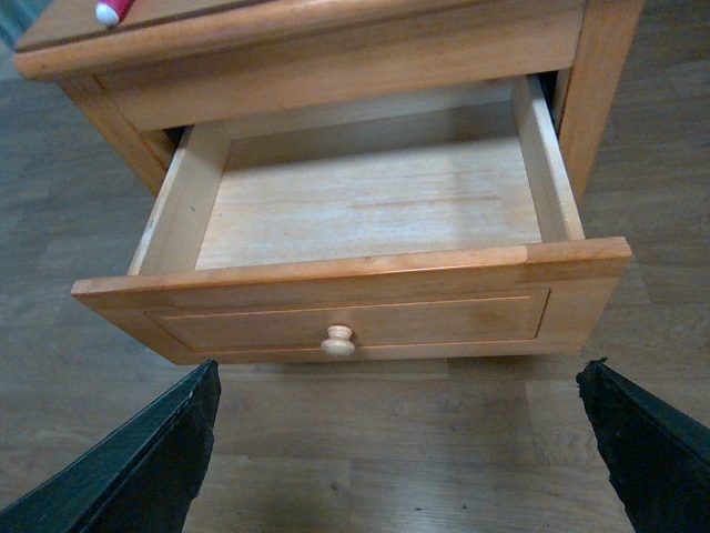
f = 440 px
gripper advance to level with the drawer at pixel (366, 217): 32.6 cm
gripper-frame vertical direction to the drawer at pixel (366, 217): down
